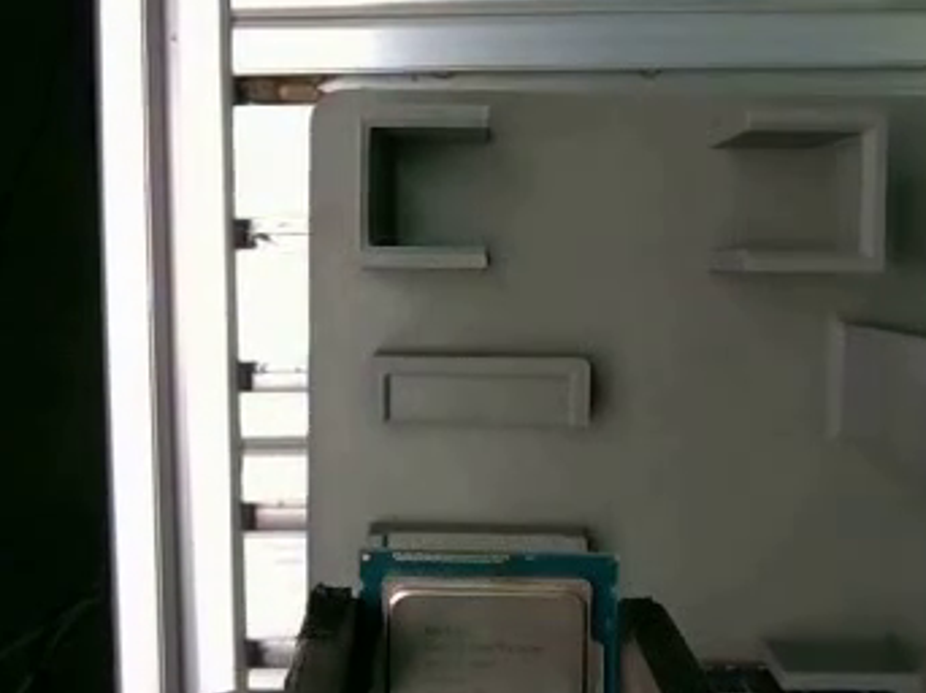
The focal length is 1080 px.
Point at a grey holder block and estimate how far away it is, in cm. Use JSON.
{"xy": [810, 163], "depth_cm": 28.6}
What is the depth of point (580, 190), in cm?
29.0
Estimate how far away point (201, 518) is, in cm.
30.5
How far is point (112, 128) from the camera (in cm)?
29.8
